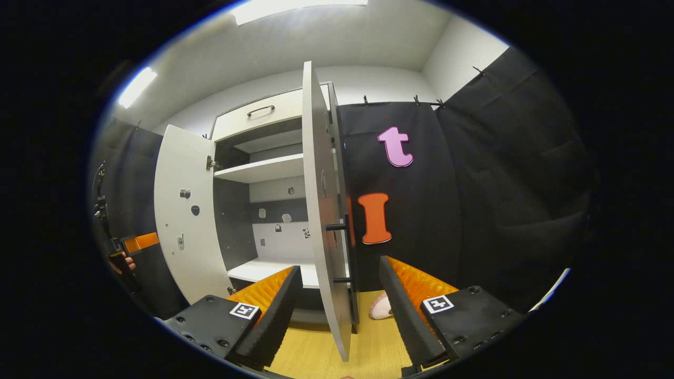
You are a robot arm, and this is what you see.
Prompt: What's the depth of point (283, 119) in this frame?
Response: 51.5 cm

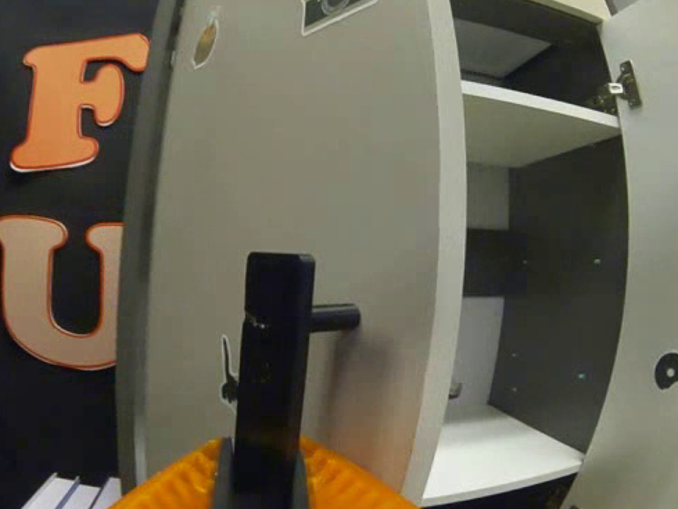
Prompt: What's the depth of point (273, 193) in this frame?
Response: 18.4 cm

